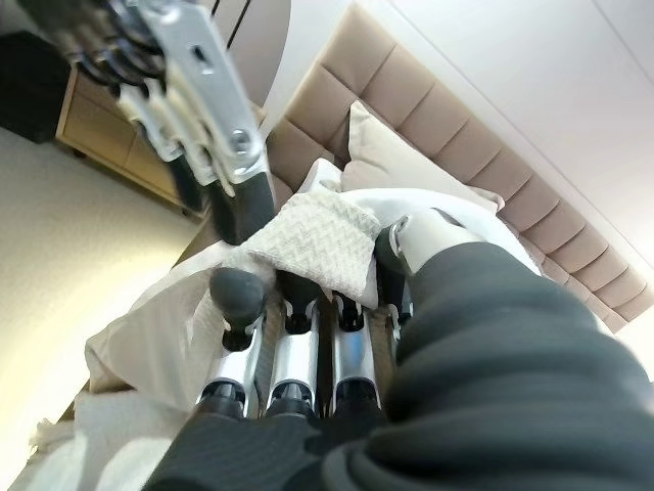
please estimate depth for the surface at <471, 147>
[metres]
1.15
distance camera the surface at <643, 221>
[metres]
1.42
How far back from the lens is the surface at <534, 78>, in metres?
1.16
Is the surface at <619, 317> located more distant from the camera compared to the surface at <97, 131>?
Yes
